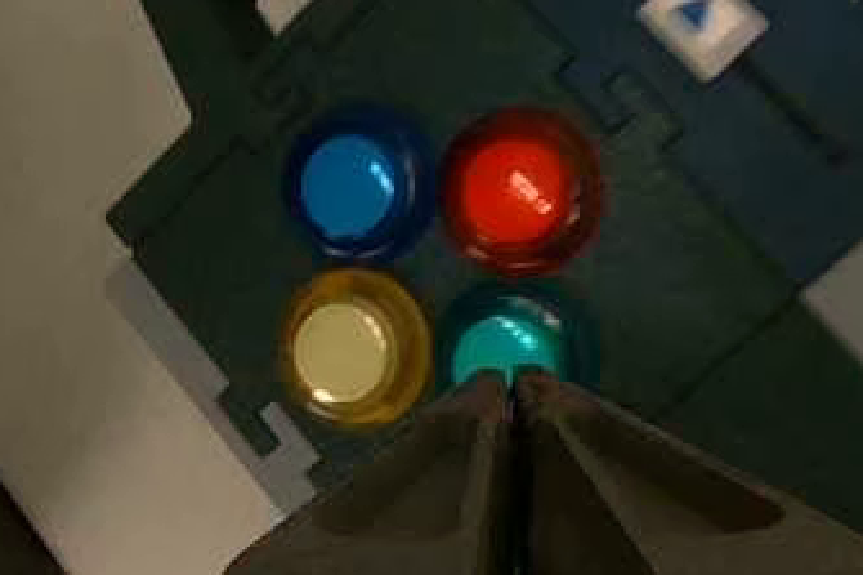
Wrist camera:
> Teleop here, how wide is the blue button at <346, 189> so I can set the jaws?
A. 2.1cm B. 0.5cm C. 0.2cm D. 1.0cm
A
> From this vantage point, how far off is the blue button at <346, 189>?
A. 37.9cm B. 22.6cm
B
